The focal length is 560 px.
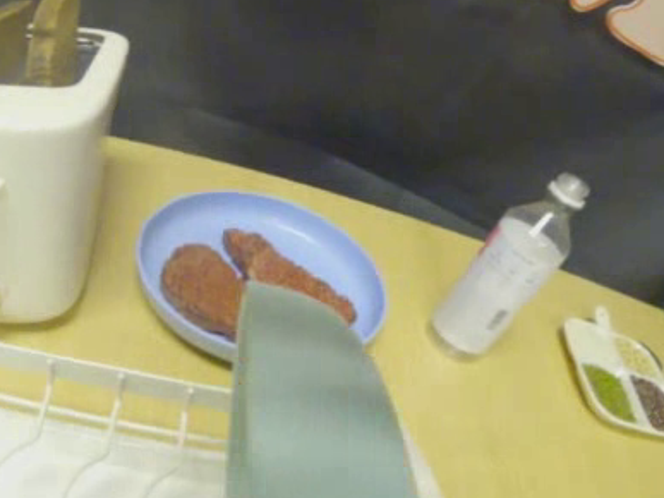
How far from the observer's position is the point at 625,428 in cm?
49.4

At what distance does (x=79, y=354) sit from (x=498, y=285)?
324 millimetres

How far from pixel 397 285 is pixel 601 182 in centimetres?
42.7

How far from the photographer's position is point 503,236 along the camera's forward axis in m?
0.437

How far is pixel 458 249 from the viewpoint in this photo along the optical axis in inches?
27.49

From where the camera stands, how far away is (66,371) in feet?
0.822

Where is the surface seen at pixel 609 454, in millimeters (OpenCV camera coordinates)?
(266, 212, 451)

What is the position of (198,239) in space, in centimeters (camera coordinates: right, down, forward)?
(-11.7, -1.3, 48.4)

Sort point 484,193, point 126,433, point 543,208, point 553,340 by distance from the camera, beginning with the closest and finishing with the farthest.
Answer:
point 126,433 → point 543,208 → point 553,340 → point 484,193

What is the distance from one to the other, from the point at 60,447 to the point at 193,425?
0.085 metres

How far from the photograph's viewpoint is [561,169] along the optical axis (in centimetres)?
77.2

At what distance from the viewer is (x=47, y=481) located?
0.253 metres

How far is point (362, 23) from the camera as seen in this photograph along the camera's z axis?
2.166ft

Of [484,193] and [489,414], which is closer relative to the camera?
[489,414]

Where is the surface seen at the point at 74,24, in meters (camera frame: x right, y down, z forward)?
(-0.186, -0.201, 0.354)

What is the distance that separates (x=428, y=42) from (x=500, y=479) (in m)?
0.588

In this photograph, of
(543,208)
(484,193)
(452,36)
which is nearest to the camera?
(543,208)

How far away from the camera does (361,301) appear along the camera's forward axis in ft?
1.563

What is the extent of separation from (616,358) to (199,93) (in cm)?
64.9

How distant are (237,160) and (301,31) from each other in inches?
9.06

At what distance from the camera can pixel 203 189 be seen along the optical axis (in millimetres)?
586

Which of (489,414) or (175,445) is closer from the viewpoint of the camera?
(175,445)

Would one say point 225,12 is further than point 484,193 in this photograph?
No
